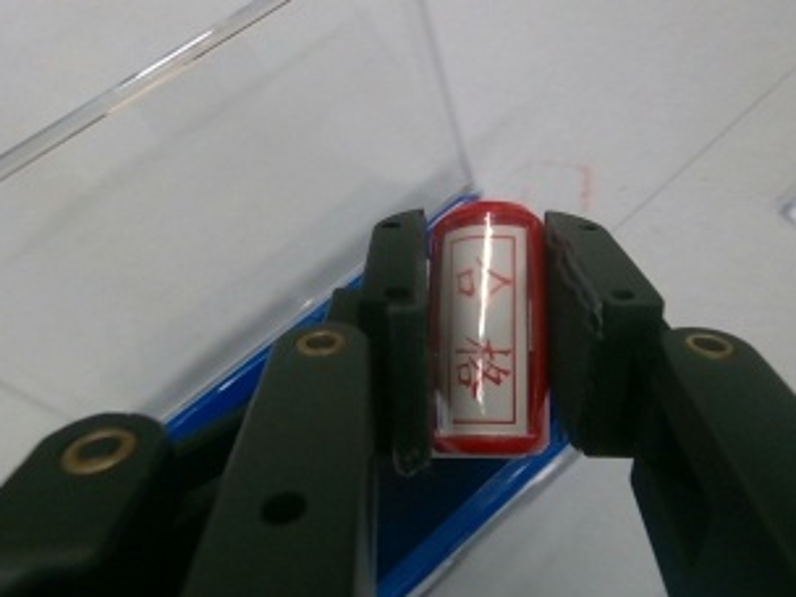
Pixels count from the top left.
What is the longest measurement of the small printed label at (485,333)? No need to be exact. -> Approximately 4 cm.
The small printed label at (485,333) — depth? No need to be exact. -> Approximately 10 cm.
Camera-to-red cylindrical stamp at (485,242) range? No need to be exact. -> Approximately 11 cm.
